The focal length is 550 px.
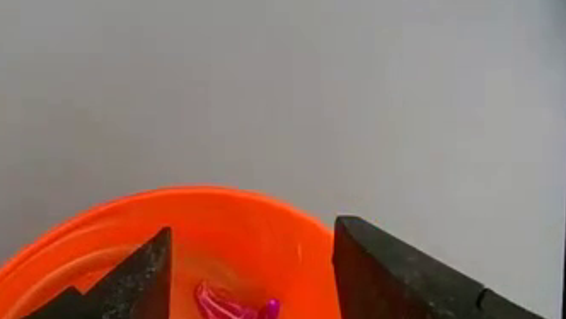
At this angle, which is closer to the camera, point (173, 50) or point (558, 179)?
point (173, 50)

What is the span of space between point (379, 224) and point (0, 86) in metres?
0.131

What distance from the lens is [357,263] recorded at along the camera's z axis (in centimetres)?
9.5

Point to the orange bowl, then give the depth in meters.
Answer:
(184,295), 0.154 meters

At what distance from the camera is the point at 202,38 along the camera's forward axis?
0.168 metres

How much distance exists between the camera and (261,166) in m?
0.176

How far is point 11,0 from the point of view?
13.7 cm

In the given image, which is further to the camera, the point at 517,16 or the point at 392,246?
the point at 517,16

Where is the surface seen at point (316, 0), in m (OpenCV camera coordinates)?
(0.011, -0.055, 0.194)

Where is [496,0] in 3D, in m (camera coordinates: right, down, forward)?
(0.088, -0.067, 0.247)

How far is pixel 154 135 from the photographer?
0.157 metres

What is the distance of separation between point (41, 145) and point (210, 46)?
0.198ft

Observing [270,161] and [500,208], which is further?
[500,208]

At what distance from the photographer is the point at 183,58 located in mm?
164

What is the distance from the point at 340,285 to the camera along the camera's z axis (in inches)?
4.05

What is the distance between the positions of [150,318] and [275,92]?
11.5 cm

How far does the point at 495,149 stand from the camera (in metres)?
0.237
